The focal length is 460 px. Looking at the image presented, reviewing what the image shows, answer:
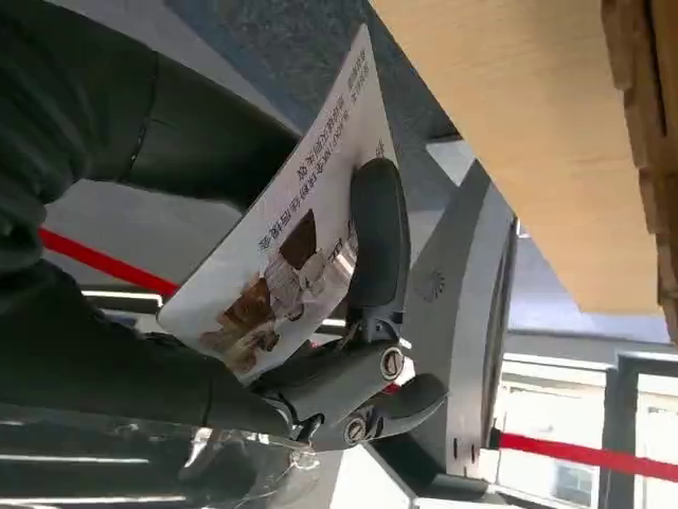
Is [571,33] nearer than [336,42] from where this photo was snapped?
Yes

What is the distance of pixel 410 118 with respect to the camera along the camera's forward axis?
149.6 cm

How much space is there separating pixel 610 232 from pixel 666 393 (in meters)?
3.208

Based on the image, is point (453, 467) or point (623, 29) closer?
point (623, 29)

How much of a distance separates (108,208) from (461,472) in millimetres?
2830

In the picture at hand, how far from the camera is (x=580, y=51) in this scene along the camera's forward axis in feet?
0.708

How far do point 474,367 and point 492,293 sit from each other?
0.238m

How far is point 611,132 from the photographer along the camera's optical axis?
10.16 inches

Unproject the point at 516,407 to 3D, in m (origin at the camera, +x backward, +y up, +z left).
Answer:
(-3.249, -1.112, -1.290)

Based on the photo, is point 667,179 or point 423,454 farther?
point 423,454

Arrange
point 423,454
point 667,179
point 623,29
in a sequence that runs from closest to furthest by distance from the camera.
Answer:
point 623,29 → point 667,179 → point 423,454

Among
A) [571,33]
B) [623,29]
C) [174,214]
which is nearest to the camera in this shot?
[623,29]

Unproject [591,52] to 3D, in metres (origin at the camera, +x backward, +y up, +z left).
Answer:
(-0.215, 0.098, -0.122)

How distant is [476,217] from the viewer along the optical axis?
1.321 metres

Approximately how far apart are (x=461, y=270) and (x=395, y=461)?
526mm

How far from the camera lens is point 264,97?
1591 millimetres

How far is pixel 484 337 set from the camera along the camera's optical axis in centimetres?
130.6

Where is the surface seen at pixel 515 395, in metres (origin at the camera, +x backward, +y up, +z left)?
(-3.288, -1.032, -1.297)

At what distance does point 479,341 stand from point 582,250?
3.066 ft

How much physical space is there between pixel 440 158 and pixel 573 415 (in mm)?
2369

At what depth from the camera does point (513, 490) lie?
3002mm

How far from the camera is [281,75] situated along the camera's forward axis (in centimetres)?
147.2

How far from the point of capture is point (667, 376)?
9.248 feet
